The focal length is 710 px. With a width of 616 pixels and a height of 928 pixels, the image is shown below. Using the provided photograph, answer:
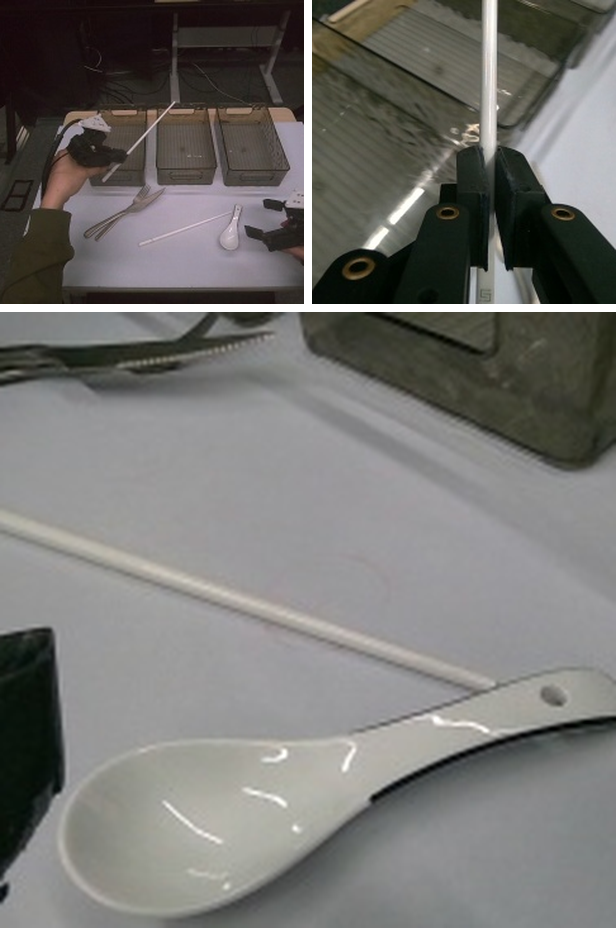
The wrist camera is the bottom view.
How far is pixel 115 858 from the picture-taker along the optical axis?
15.9cm

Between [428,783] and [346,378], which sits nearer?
[428,783]

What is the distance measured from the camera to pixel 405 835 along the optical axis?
16.3cm

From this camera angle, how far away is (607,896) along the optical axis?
14.6 cm

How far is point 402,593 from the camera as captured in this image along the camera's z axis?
0.689ft

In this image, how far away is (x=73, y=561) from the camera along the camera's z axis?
250 mm

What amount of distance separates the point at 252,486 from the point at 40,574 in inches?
3.16

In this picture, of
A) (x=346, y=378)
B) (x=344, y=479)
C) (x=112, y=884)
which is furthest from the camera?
(x=346, y=378)

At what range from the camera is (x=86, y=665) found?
216 millimetres

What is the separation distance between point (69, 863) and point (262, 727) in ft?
0.192

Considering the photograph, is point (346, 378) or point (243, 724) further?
point (346, 378)

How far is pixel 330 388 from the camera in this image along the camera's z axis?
0.290 m

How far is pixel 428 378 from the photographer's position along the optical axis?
26.0 cm

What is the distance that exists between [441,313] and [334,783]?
23.6 cm

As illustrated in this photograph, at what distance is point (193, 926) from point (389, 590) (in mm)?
106

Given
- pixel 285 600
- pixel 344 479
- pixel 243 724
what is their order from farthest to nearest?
pixel 344 479
pixel 285 600
pixel 243 724

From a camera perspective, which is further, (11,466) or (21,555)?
(11,466)

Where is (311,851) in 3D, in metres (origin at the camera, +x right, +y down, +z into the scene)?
(0.001, 0.053, 0.164)

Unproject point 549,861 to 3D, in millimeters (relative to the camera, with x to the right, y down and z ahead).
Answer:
(52, 52, 152)

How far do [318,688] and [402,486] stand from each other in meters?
0.086

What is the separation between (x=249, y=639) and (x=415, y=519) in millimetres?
68

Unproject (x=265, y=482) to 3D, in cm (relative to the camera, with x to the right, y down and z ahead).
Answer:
(-1.5, -5.0, 25.7)

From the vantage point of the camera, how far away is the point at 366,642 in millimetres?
199
